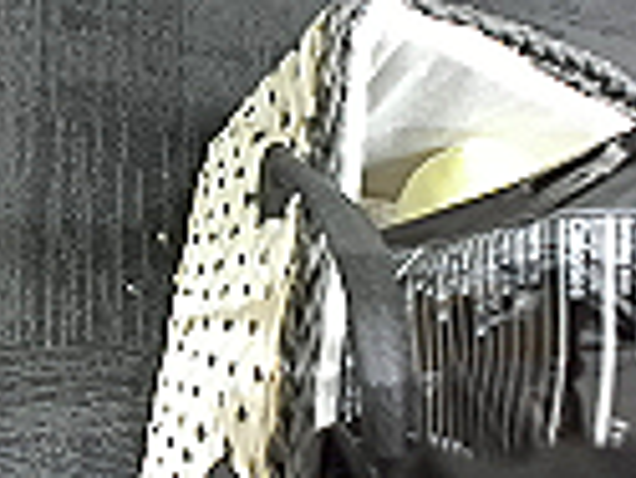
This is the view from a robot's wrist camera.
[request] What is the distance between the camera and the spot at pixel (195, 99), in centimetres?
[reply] 33 cm
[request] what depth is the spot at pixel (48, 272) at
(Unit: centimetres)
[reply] 26 cm
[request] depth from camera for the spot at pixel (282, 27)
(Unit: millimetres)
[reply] 376 mm
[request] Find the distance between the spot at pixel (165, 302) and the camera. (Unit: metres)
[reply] 0.29 m
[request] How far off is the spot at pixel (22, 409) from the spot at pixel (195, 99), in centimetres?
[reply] 23 cm
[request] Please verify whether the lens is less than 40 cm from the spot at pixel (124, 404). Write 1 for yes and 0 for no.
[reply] 1
